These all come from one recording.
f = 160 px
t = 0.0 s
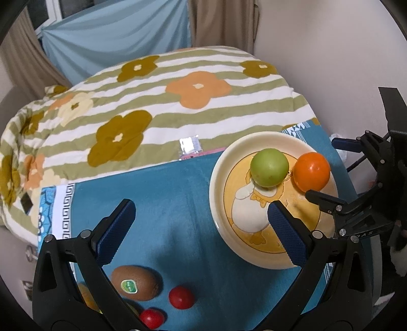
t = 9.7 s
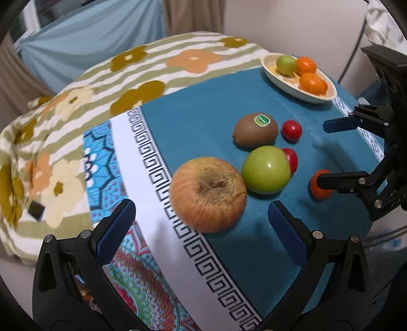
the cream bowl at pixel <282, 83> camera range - 247mm
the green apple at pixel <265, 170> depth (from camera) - 143mm
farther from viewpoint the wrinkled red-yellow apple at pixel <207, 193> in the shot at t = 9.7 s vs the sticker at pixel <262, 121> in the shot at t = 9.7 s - the sticker
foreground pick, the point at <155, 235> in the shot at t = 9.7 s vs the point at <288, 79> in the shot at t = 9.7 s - the point at <155, 235> in the shot at t = 9.7 s
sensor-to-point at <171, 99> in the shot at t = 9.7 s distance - 274mm
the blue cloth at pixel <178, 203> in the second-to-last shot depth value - 211mm
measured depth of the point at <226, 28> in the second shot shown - 1079mm
